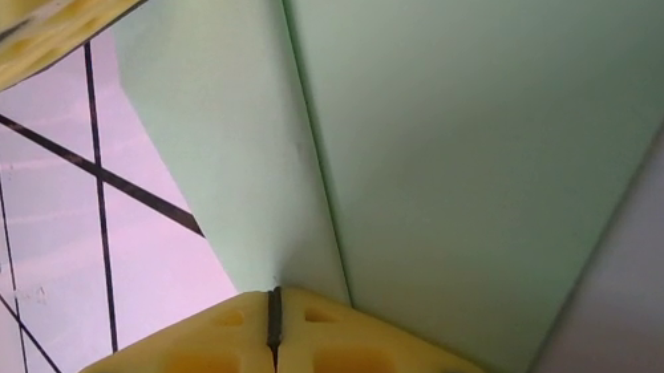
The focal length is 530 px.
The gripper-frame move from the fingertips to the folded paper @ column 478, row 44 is 23 mm to the right, 53 mm up and 8 mm back.
